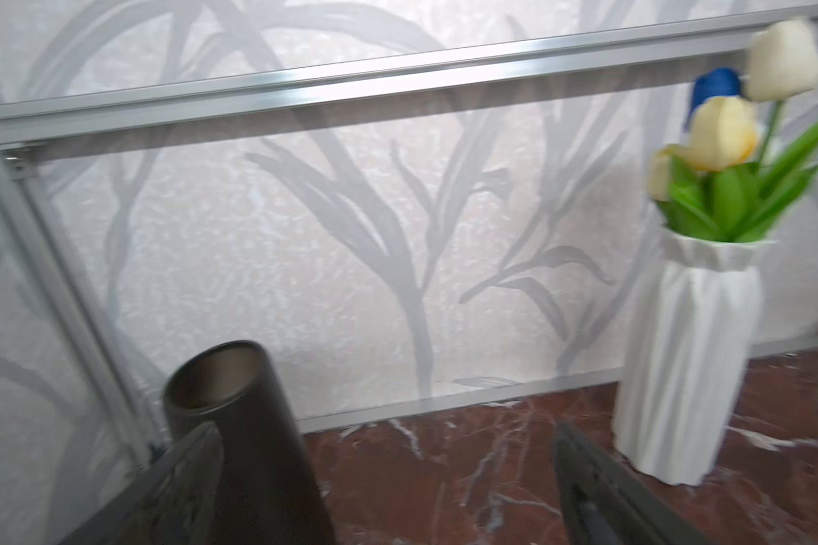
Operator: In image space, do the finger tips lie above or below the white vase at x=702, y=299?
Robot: In the picture, the finger tips are below the white vase at x=702, y=299.
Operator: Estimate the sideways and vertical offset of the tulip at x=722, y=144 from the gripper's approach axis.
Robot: The sideways and vertical offset from the gripper's axis to the tulip at x=722, y=144 is 22 cm right and 5 cm up.
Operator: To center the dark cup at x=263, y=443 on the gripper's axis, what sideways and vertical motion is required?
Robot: Move the gripper 8 cm left and 12 cm down.
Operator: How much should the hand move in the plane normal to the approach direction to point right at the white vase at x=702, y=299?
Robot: Shift 26 cm right and 6 cm down.
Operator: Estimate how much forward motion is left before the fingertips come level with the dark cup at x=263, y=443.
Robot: 9 cm.
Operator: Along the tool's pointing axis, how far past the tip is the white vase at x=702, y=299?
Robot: Roughly 16 cm ahead of the tips.
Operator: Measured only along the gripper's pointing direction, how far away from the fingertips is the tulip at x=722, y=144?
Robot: Roughly 16 cm ahead of the tips.
